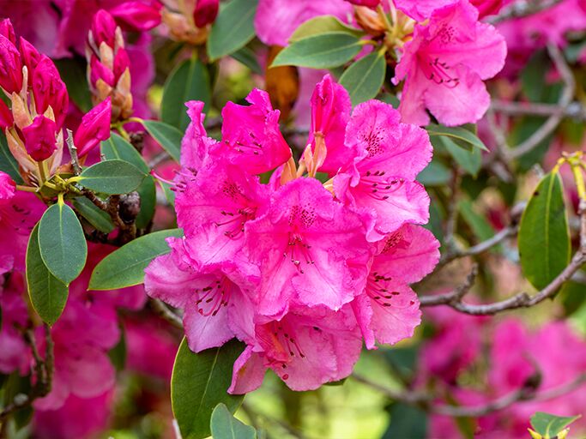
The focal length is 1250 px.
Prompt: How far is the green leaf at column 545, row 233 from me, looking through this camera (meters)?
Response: Around 0.684 meters

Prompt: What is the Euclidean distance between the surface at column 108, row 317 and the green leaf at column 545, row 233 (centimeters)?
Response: Around 24.7 centimeters

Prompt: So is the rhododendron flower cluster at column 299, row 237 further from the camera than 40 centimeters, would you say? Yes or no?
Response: Yes

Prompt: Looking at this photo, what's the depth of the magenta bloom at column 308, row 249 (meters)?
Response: Around 0.551 meters

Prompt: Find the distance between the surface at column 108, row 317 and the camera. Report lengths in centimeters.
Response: Around 70.0 centimeters

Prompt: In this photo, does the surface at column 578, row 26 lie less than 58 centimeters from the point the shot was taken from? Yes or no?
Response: No

